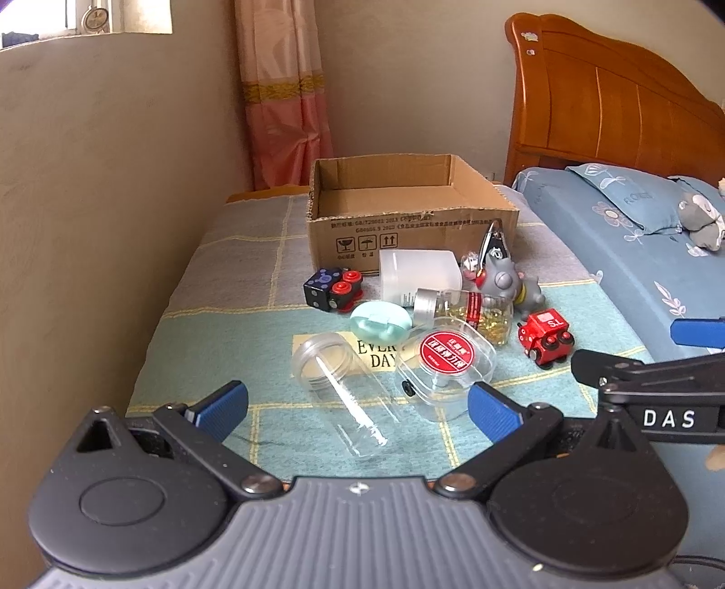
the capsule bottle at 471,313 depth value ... 11 inches.
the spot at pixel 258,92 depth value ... 29 inches.
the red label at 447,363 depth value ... 10 inches.
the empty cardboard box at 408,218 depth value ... 14 inches.
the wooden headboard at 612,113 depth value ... 35 inches.
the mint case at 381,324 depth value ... 12 inches.
